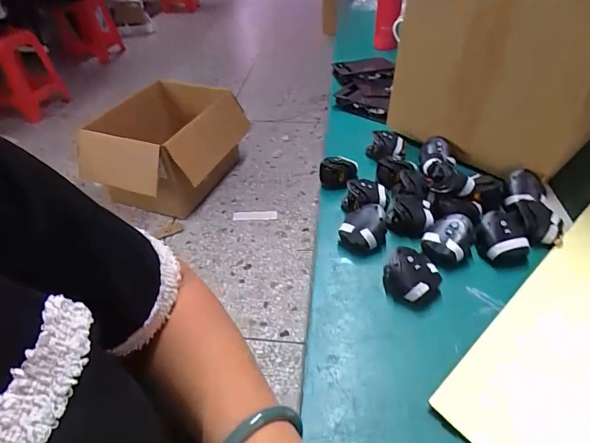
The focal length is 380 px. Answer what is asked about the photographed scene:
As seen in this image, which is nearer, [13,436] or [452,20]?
[13,436]

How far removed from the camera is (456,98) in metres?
0.743

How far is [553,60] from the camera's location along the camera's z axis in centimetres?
43.8

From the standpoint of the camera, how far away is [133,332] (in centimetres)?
28.3

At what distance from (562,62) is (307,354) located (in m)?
0.431

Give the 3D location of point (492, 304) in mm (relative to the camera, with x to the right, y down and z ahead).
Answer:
(215, 90, 415)

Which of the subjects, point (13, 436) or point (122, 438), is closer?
point (13, 436)

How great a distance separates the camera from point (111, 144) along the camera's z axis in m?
1.475

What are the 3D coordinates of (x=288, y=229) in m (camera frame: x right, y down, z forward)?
(-0.026, 0.034, 1.596)

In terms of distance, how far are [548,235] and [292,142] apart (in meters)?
1.731

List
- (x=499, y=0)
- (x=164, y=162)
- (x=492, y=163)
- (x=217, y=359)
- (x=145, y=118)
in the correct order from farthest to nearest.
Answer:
(x=145, y=118)
(x=164, y=162)
(x=492, y=163)
(x=499, y=0)
(x=217, y=359)

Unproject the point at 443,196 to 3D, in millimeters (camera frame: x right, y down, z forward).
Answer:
(192, -32, 491)

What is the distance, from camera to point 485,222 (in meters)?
0.457

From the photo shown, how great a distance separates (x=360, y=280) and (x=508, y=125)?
29.4cm

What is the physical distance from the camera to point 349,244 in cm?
49.5

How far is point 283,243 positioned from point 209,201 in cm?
44.2

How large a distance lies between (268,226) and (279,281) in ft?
0.990

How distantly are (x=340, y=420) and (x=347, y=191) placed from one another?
314mm

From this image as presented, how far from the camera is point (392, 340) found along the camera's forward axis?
0.392 metres

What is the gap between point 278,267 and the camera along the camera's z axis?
57.28 inches

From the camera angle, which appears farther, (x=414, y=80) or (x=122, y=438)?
(x=414, y=80)

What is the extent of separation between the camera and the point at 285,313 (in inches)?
50.79

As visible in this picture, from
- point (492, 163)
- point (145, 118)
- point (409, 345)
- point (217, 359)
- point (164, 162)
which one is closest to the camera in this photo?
point (217, 359)
